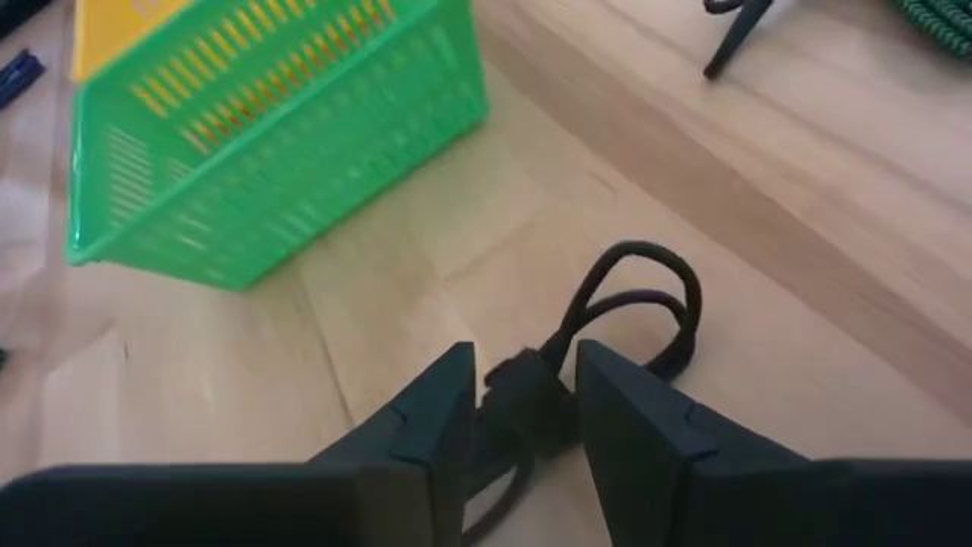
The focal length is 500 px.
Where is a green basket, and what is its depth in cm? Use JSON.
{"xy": [350, 88], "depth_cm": 14.6}
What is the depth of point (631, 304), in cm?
13.8
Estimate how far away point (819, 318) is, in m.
0.119
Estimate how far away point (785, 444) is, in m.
0.110
